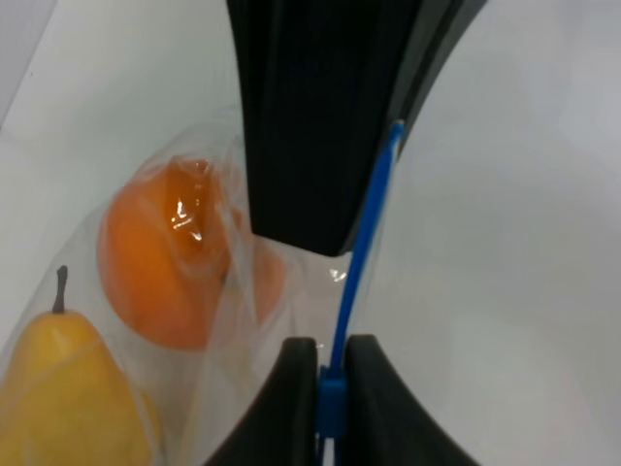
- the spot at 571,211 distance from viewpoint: 23.3cm
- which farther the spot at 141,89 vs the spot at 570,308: the spot at 141,89
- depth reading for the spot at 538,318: 22.2cm
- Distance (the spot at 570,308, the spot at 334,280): 9.7cm
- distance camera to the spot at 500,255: 23.7cm
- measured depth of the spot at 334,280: 26.4cm
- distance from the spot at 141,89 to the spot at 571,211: 25.8cm
